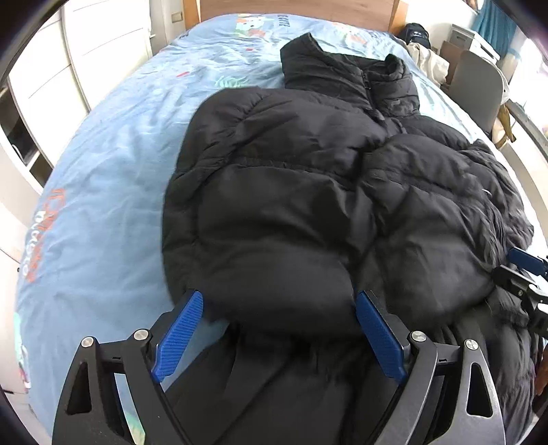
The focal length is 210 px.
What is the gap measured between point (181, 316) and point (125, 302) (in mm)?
136

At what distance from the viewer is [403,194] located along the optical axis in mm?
122

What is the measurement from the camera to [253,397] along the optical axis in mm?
99

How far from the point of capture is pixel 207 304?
0.125m

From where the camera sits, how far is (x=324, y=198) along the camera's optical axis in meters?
0.128

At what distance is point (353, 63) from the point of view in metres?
0.381

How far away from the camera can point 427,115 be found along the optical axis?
37.7 centimetres

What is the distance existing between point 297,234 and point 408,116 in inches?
13.40

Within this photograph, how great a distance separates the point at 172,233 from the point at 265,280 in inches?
3.42

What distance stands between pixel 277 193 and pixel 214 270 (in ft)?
0.211

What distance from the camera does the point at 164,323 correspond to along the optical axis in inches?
2.97

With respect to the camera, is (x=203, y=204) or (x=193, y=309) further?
(x=203, y=204)

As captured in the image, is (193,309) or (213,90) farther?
(213,90)

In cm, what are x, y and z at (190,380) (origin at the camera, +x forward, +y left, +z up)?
(11.2, 6.1, -10.3)

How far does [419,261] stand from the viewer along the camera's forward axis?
4.12 inches

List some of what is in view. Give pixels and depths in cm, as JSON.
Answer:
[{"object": "light blue printed sheet", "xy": [109, 164], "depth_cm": 25.0}, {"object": "black puffer jacket", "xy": [308, 191], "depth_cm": 13.1}]

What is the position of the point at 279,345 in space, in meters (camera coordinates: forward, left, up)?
(0.119, -0.001, -0.070)

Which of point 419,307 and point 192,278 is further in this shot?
point 192,278
